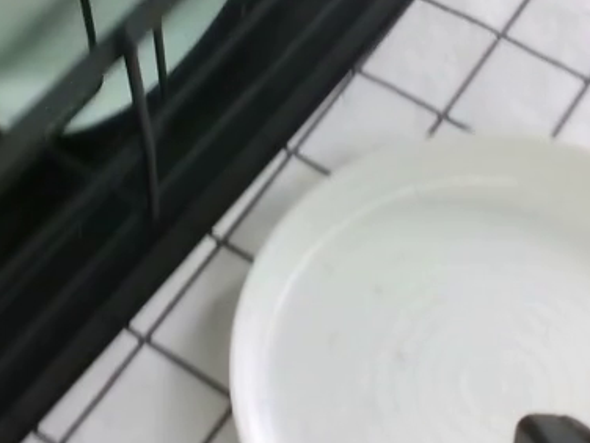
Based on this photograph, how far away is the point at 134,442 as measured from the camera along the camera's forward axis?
0.344 m

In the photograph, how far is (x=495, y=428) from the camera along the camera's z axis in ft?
1.144

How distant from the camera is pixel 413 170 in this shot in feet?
1.269

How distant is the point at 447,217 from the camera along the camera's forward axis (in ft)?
1.277

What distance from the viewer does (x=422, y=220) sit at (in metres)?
0.388

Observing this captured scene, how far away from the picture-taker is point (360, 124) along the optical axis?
408mm

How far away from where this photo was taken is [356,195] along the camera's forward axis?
15.02 inches

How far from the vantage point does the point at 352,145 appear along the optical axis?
0.403m

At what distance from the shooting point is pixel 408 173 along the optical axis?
38.6 centimetres
